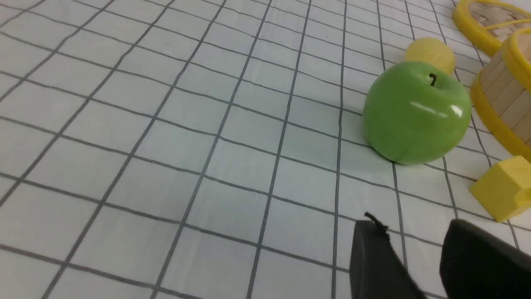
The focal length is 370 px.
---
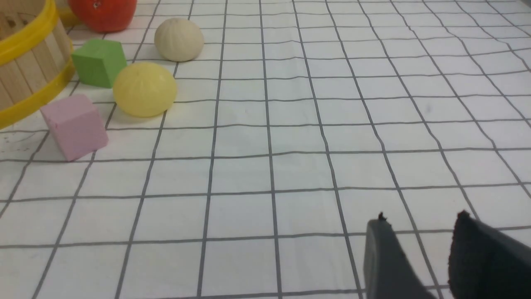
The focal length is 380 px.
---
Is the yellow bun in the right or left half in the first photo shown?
Right.

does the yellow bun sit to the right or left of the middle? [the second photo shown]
Left.

